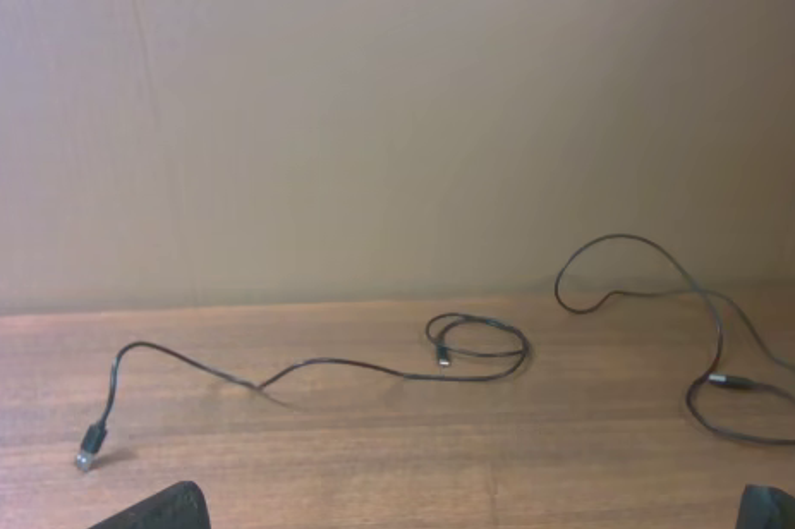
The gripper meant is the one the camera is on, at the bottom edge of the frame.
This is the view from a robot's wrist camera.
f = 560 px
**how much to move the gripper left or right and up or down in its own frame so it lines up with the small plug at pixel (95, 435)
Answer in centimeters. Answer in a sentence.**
To line the gripper up with the small plug at pixel (95, 435) in its own frame, it should move 26.8cm to the left and 16.7cm down.

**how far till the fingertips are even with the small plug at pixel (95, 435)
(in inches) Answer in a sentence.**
For the fingertips to be even with the small plug at pixel (95, 435), the arm must advance 9.3in.

